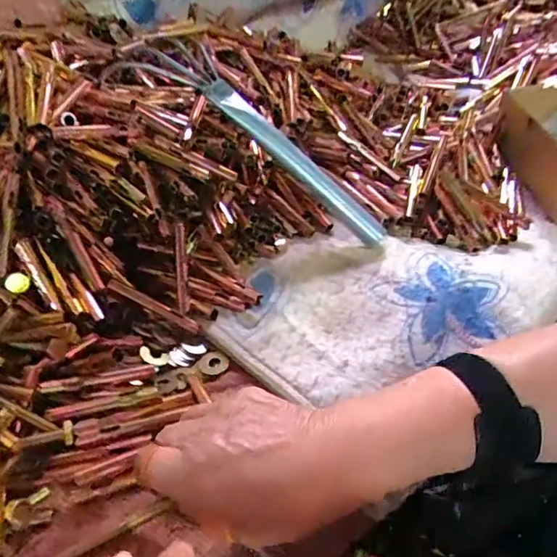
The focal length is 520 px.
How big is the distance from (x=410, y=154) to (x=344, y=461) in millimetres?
399

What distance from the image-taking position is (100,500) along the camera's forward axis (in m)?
0.341

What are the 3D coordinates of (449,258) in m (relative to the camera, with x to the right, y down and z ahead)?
(0.162, -0.019, 0.496)

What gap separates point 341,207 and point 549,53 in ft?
1.640

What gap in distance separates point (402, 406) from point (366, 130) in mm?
390

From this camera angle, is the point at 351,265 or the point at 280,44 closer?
the point at 351,265

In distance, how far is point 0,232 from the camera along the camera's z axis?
0.406 m

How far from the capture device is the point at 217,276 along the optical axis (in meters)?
0.466

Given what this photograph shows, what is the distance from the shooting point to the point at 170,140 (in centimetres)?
48.4

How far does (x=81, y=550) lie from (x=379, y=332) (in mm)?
258

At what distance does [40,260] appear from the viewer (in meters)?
0.421

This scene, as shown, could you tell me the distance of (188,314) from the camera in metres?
0.445

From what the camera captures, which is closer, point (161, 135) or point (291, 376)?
point (291, 376)

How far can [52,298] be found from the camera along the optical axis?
1.370 feet

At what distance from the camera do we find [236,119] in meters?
0.491

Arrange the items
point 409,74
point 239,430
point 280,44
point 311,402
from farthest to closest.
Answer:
point 409,74 > point 280,44 > point 311,402 > point 239,430

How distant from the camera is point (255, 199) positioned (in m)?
0.527

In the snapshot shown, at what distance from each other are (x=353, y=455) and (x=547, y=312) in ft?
0.887

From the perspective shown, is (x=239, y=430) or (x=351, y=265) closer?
(x=239, y=430)

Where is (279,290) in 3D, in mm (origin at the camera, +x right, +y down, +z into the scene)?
(1, 11, 476)

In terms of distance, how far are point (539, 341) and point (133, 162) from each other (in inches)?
14.13

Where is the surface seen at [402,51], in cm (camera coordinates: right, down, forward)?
(20.9, -38.5, 88.3)

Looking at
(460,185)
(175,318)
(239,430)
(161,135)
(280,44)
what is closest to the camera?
(239,430)
